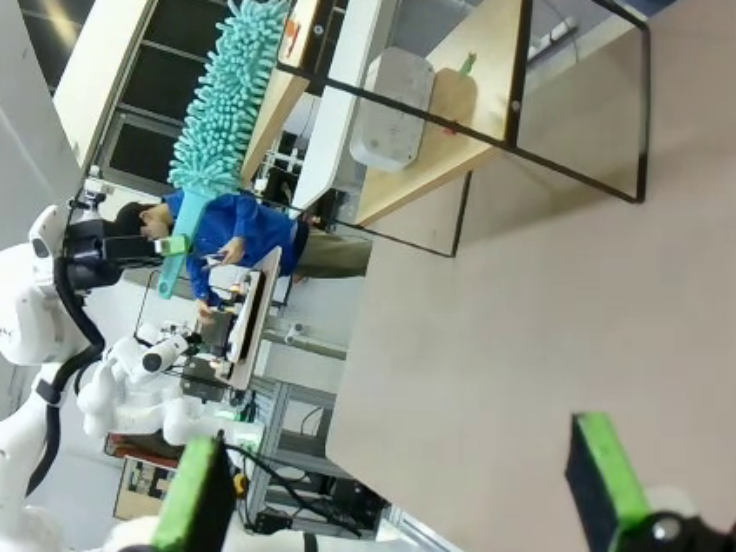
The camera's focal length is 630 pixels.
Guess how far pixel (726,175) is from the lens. Estimated at 45.9 centimeters.
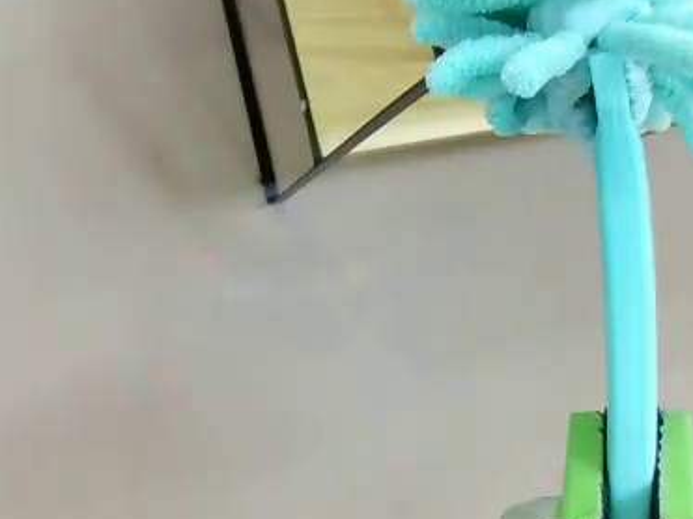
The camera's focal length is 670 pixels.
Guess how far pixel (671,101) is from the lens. Estimated at 14.2 centimeters.
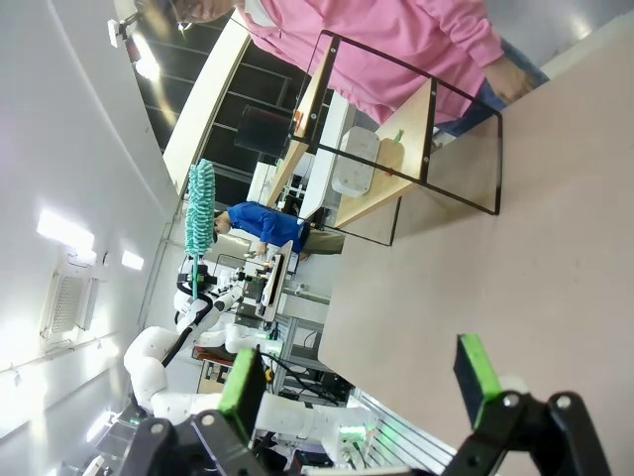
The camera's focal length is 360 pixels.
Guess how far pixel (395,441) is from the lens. Estimated at 73.5 centimeters.
